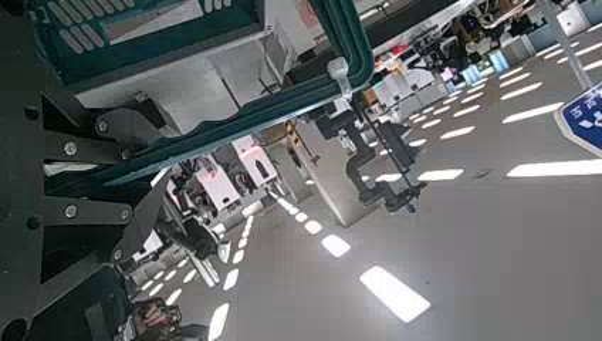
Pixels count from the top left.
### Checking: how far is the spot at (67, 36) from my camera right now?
32.4cm

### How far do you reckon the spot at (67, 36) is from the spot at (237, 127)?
29.1cm

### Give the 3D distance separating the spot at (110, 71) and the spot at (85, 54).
2.8cm

